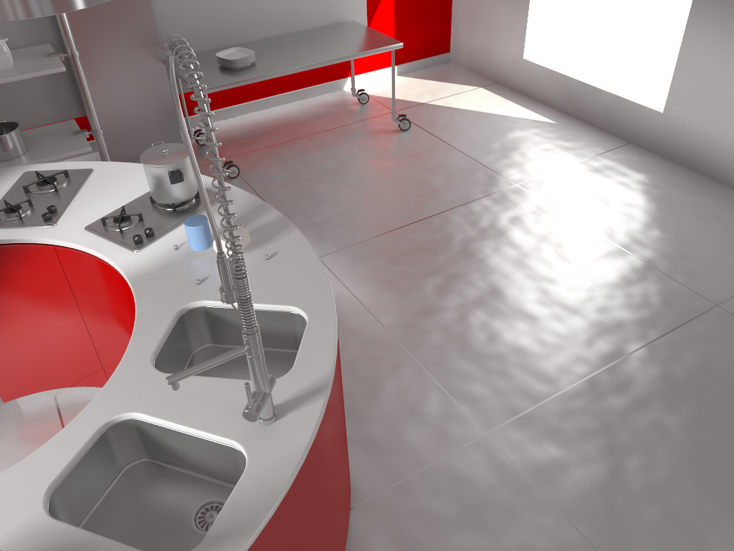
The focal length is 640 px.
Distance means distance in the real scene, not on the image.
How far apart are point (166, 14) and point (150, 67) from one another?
369mm

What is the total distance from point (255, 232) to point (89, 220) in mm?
653

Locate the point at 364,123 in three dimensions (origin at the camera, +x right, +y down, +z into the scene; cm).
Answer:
(-2, -122, 513)

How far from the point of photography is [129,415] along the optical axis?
1643mm

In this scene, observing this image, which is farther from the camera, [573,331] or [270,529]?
[573,331]

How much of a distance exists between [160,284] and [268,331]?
391mm

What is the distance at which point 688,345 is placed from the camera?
3.01 m

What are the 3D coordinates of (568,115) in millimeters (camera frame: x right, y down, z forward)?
(1622, -1292, 5128)

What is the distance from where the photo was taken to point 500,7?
5375 millimetres

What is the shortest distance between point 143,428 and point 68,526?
32 cm

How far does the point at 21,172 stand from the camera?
2.74 meters

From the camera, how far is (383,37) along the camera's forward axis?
4.69 m

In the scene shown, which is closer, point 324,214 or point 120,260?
point 120,260

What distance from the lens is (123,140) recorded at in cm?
459

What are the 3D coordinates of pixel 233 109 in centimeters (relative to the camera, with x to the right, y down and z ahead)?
(-111, -138, 528)

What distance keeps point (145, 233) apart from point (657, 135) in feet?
12.1

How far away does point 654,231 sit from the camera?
3.77 meters

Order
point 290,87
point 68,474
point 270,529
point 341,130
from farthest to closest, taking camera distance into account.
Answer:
point 290,87, point 341,130, point 68,474, point 270,529

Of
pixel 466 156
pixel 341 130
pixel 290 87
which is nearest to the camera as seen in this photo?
pixel 466 156

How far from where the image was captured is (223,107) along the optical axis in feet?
17.2

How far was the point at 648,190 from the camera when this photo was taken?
13.6 ft

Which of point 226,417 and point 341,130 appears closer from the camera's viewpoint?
point 226,417

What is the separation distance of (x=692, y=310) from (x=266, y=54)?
125 inches
